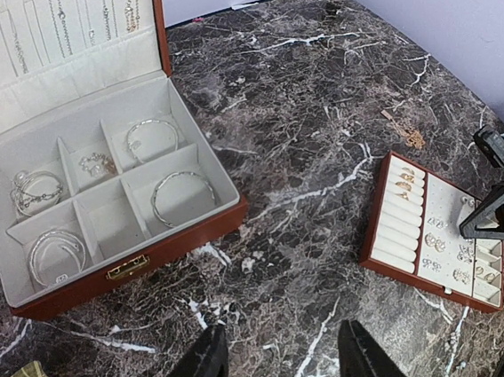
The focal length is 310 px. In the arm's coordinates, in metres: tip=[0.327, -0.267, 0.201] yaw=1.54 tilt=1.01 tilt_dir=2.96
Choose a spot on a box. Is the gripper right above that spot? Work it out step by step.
Box: at (415, 245)
Spot straight below the gripper: (235, 344)
Offset right in the picture: about 0.194 m
Offset up in the picture: about 0.097 m
Picture right, in the arm's axes = (cos(yaw), sin(yaw)) = (cos(1.54), sin(1.54)) = (0.031, 1.000)
Picture up, in the arm's axes = (-sin(yaw), cos(yaw)) = (-1.000, 0.031)
Move = offset right * picture right + offset up * picture up = 0.194 * (0.031, 1.000) + 0.097 * (-1.000, 0.031) = (-0.091, 0.197) m
Goal = tip + move = (0.327, -0.267) + (-0.091, 0.197) = (0.236, -0.070) m
Distance to move = sqrt((-0.091)^2 + 0.197^2) = 0.217 m
Lined up (within 0.02 m)? 0.217 >= 0.02, so no
